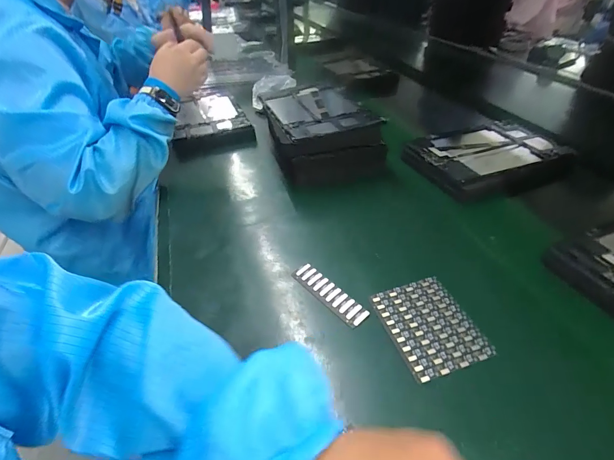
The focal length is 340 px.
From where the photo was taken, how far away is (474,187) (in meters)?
0.49

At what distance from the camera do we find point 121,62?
813 mm

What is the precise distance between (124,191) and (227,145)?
0.22m

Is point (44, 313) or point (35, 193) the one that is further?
point (35, 193)

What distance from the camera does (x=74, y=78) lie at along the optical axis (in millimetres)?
473

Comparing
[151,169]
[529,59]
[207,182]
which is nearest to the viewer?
[151,169]

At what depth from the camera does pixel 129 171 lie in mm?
477

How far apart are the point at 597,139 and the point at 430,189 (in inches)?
24.11

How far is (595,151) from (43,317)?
3.364ft

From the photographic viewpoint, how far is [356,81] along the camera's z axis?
3.043 feet

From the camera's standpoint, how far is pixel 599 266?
1.145ft

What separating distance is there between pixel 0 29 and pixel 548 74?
4.145 feet

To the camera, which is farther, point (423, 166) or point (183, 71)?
point (183, 71)

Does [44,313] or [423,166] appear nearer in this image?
[44,313]

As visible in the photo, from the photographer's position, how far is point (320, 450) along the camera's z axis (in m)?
0.18

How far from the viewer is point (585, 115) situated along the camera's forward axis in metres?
0.87

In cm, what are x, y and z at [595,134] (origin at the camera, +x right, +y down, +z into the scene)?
(70.5, -23.5, 82.4)

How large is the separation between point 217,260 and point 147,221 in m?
0.30

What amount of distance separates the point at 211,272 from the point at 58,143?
0.912 feet

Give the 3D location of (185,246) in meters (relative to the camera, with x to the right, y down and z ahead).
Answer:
(-0.158, 0.021, 0.438)

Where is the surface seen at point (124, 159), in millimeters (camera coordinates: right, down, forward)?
(-255, -100, 471)

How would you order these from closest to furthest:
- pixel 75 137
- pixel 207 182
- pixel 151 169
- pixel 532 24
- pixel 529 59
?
pixel 75 137
pixel 151 169
pixel 207 182
pixel 529 59
pixel 532 24

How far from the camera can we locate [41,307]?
0.22 m
